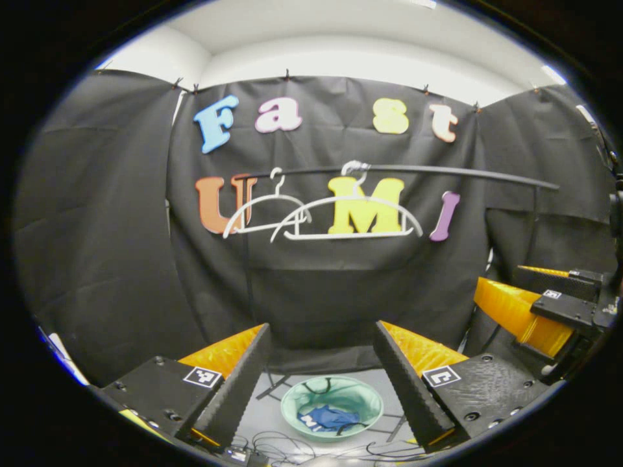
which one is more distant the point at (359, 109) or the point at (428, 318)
The point at (428, 318).
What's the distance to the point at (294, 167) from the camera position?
Approx. 876 mm.
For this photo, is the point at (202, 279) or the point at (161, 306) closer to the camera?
The point at (161, 306).
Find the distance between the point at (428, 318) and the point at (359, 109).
Approx. 1317 mm.
